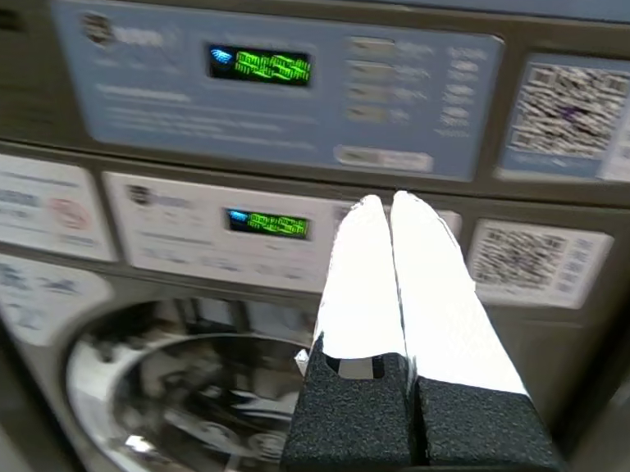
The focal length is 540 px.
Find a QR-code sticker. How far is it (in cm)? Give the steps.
Position in the image: (569, 97)
Opposite edges: (518, 104), (620, 117)
Span in pixels = sqrt((620 - 518)^2 + (117 - 104)^2) = 103 px
True span ≈ 6.7 cm
Distance from the camera = focal length * true span / span in pixels = 540 * 6.7 / 103 = 35.1 cm
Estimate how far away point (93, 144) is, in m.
0.407
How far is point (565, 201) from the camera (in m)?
0.396
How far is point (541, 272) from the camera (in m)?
0.447
